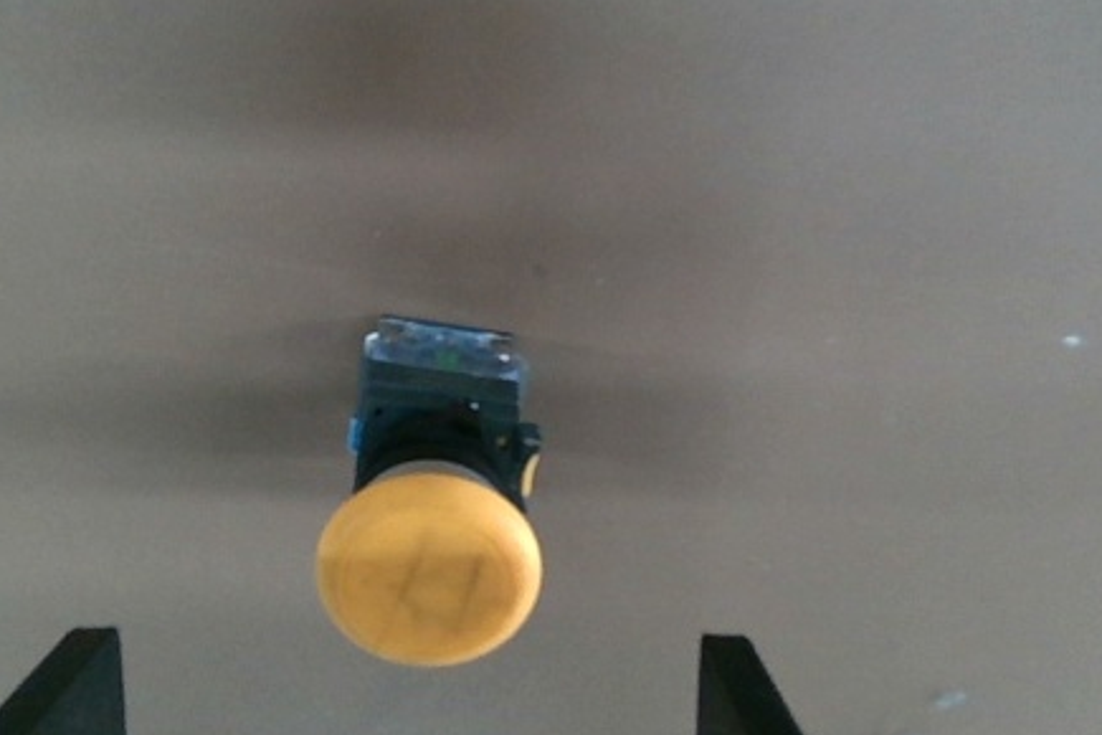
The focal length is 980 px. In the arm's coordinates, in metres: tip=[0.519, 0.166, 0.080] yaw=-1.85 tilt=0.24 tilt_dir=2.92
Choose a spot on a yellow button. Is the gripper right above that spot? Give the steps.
Yellow button: pixel (424, 558)
Going straight down, the gripper lands at: (421, 637)
Error right in the image ≈ 0.001 m
Error up in the image ≈ 0.016 m
Image right, in the arm's axes = (cos(yaw), sin(yaw)) = (cos(-1.85), sin(-1.85)) = (-0.276, -0.961)
Image up, in the arm's axes = (-sin(yaw), cos(yaw)) = (0.961, -0.276)
Move = error right × image right + error up × image up = 0.001 × (-0.276, -0.961) + 0.016 × (0.961, -0.276) = (0.015, -0.005) m
Goal = tip + move = (0.519, 0.166) + (0.015, -0.005) = (0.534, 0.161) m
Length of the move = √(0.015² + (-0.005)²) = 0.016 m
Lined up (within 0.02 m)? 0.016 < 0.02, so yes
